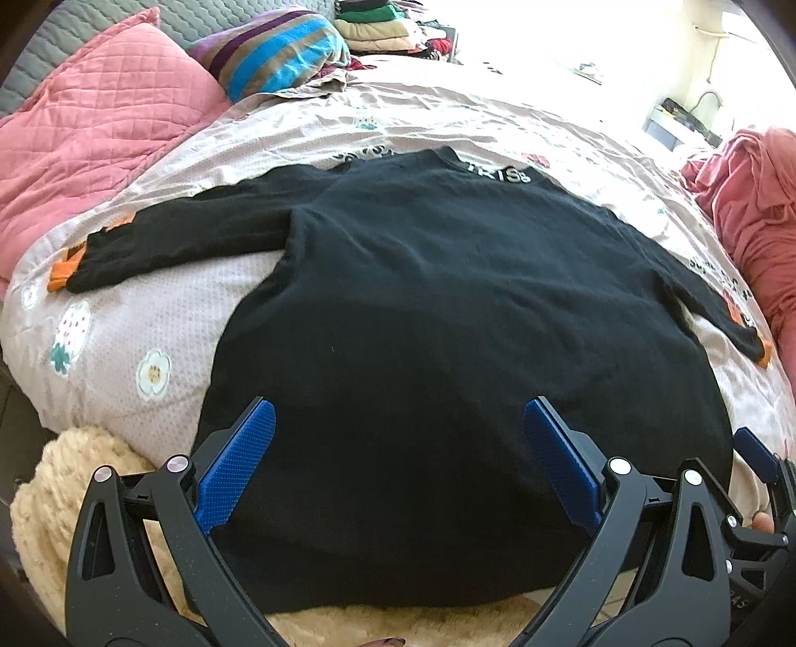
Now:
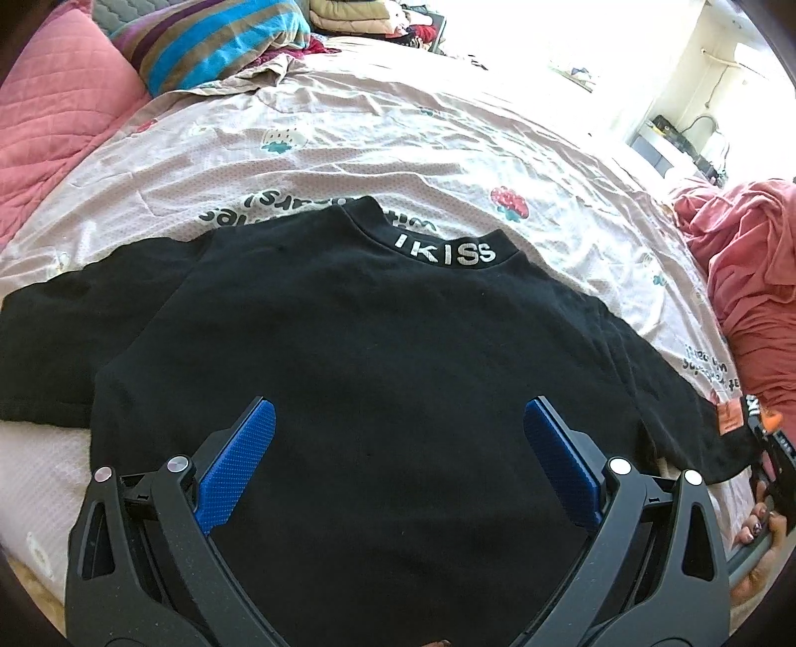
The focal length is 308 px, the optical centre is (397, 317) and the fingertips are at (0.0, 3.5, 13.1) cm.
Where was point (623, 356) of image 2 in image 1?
[633, 239]
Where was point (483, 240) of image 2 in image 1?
[521, 171]
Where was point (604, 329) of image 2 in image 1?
[614, 223]
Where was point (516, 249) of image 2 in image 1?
[543, 176]
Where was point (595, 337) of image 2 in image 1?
[608, 224]
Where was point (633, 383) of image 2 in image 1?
[643, 253]
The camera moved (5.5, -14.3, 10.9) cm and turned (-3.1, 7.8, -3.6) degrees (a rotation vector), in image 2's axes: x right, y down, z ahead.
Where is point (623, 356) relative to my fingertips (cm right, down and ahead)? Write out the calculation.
Same point in image 1: (633, 239)
Lens distortion: too large to triangulate
Depth ~ 23.6 cm
Right of the camera ~ 21.8 cm
Down from the camera ~ 3.8 cm
Offset = (right, down, depth) - fingertips = (21.8, 3.8, 23.6) - (0.0, 3.5, 13.1) = (21.8, 0.3, 10.5) cm
Would closing now pinch that exact spot? no
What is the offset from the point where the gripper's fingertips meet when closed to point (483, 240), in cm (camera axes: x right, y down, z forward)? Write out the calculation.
Same point in image 1: (521, 171)
Lens distortion: too large to triangulate
Depth ~ 26.8 cm
Right of the camera ~ 7.9 cm
Down from the camera ~ -7.1 cm
Offset = (right, down, depth) - fingertips = (7.9, -7.1, 26.8) - (0.0, 3.5, 13.1) = (7.9, -10.6, 13.7) cm
Would closing now pinch that exact spot? no
